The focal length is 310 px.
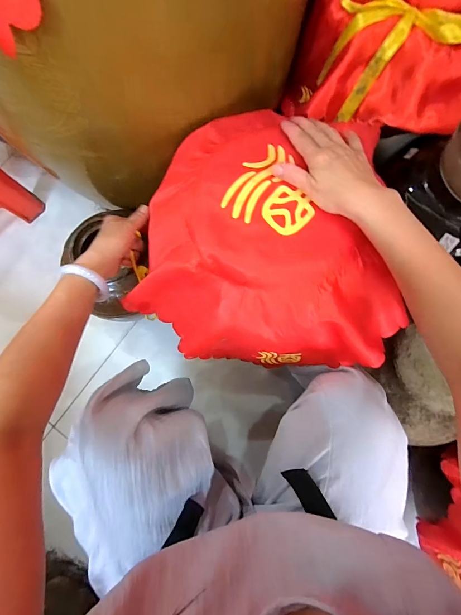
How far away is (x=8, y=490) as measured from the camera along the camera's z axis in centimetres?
24.0

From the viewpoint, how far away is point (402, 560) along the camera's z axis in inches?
8.66

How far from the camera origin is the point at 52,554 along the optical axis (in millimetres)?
651

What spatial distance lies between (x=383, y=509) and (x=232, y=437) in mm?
390

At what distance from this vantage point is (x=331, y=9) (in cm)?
45.3

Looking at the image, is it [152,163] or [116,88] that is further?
[152,163]

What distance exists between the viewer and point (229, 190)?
36.2 centimetres

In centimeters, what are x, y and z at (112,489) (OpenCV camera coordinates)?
(-13.1, 20.3, 34.5)

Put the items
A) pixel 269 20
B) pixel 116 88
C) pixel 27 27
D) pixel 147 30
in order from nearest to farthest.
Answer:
pixel 27 27
pixel 147 30
pixel 116 88
pixel 269 20

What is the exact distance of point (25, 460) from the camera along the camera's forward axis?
0.855 feet

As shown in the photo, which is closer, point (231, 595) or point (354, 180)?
point (231, 595)

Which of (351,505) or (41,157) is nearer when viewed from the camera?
(351,505)

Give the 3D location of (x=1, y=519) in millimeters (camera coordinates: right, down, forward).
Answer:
(-166, 155, 226)

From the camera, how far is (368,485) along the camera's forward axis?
353mm

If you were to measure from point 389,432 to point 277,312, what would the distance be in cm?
18.7

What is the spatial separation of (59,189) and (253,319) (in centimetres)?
72.4

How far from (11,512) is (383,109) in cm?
64.9

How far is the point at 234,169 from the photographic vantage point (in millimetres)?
372

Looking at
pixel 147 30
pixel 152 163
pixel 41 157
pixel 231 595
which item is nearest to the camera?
pixel 231 595

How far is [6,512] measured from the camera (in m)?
0.230

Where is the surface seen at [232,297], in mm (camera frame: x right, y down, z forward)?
(2, -11, 365)

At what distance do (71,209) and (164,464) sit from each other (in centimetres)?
72.2

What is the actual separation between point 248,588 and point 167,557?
0.071 metres
